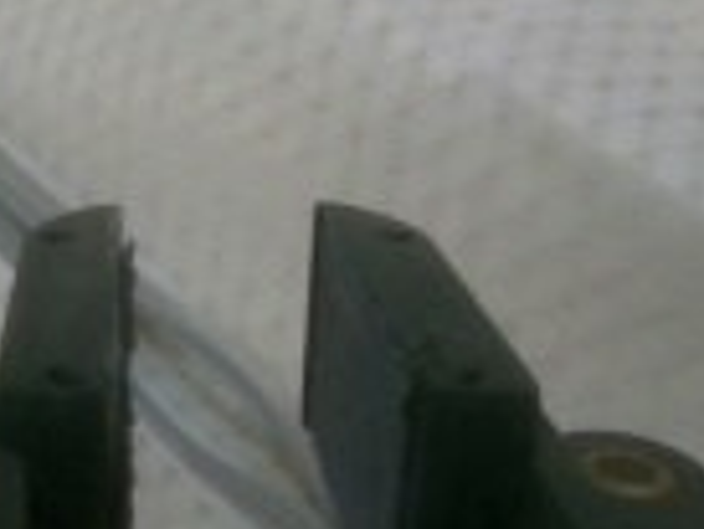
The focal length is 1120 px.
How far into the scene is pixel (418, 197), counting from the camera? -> 17.3 cm.
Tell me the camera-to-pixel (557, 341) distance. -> Estimated at 16.4 cm.
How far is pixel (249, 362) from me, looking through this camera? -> I'd say 17.1 cm.
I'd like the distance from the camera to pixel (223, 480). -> Its depth is about 16.8 cm.
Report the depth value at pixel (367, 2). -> Maybe 18.2 cm.
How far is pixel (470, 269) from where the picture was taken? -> The depth is 16.8 cm.
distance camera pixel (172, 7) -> Its depth is about 18.8 cm.
